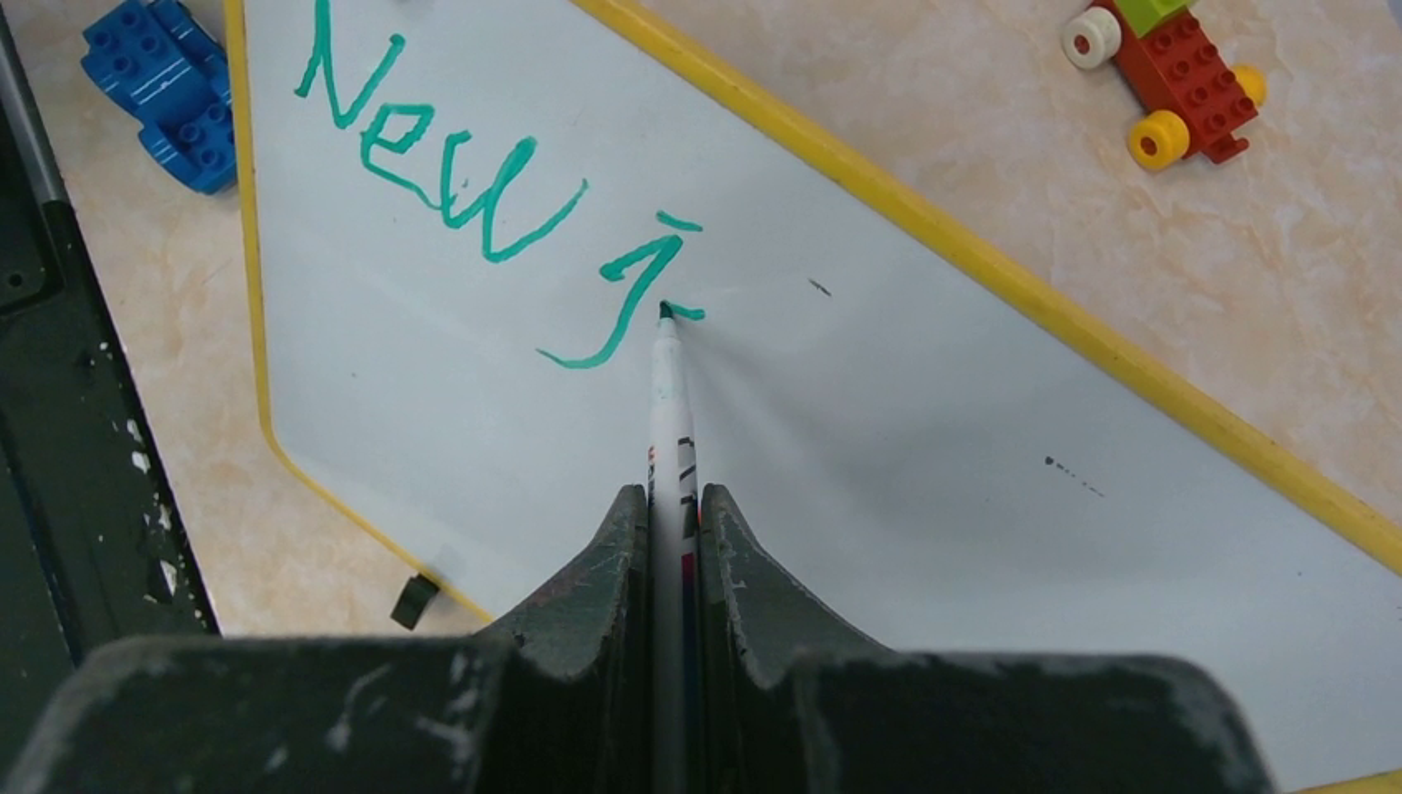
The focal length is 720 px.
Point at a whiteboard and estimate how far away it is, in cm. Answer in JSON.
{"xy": [986, 500], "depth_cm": 17.1}
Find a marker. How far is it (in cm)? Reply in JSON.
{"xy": [673, 520], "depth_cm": 11.6}
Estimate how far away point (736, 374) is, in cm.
18.4
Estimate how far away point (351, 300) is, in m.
0.242
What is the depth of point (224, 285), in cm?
37.3
